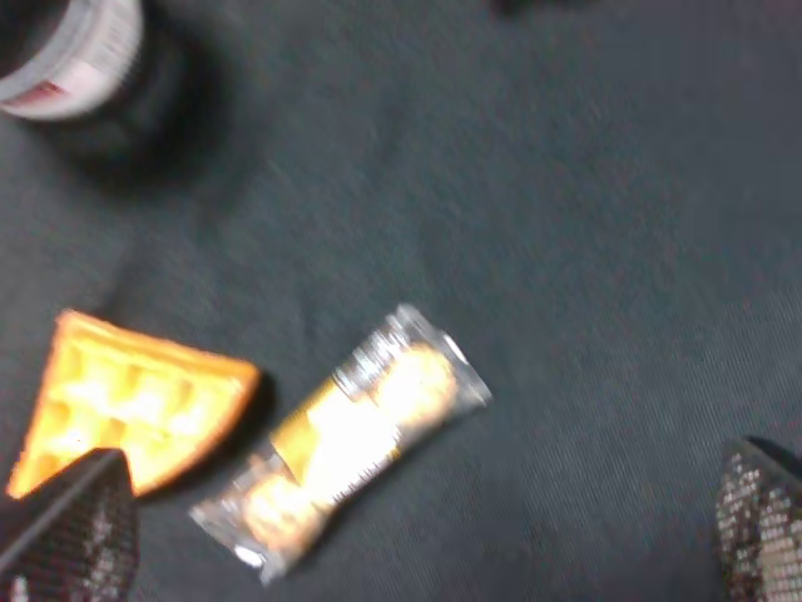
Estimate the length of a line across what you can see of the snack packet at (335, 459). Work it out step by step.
True size ≈ 13.6 cm
Edges: (238, 556), (454, 343)
Size in the image = √((454 − 238)² + (556 − 343)²) = 303 px
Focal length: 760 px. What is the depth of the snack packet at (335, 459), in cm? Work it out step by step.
Distance from the camera = focal length × true size / size in the image = 760 × 13.6 / 303 = 34.1 cm
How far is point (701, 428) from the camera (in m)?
0.37
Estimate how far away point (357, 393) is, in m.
0.34
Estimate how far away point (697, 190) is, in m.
0.36
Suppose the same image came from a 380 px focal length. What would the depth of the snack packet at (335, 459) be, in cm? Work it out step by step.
Distance from the camera = focal length × true size / size in the image = 380 × 13.6 / 303 = 17.1 cm
